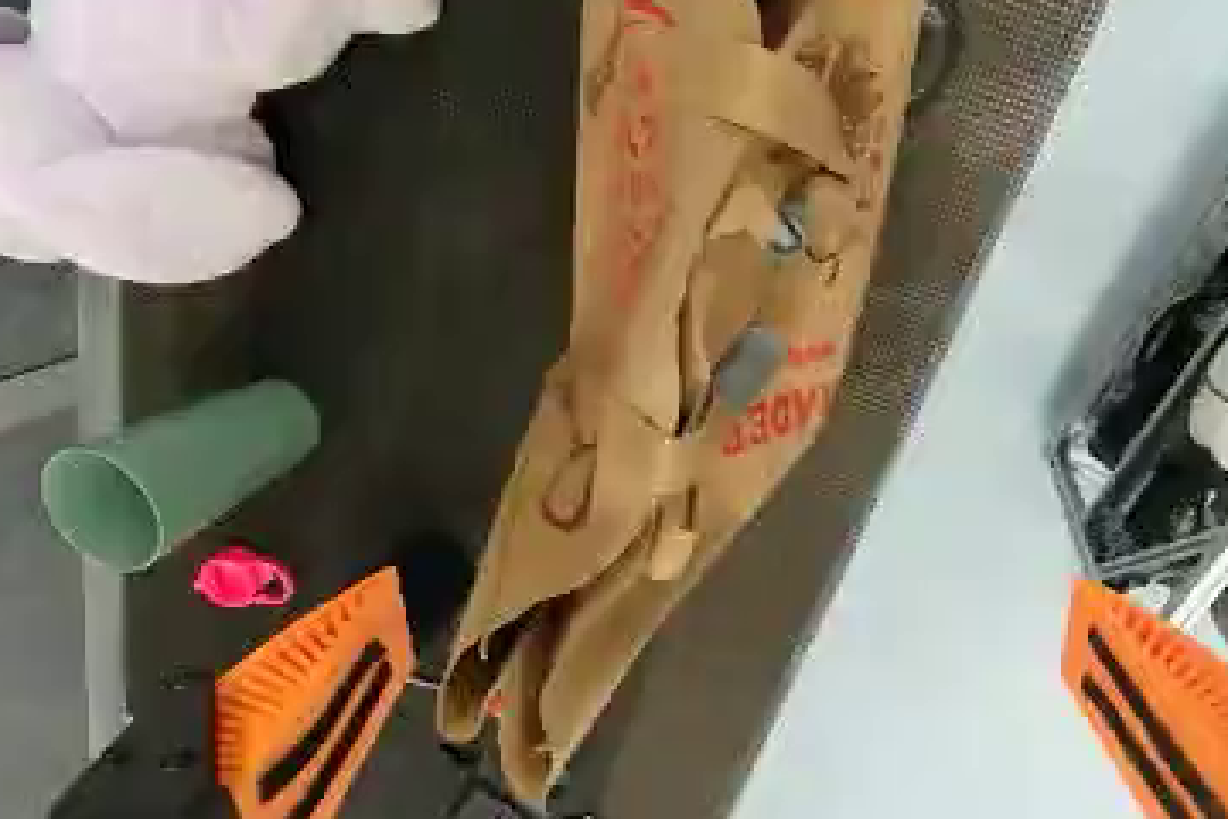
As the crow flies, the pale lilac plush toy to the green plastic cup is 26.6 centimetres.
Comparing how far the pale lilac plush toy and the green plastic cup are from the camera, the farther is the green plastic cup.
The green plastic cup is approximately 8.2 centimetres in width.
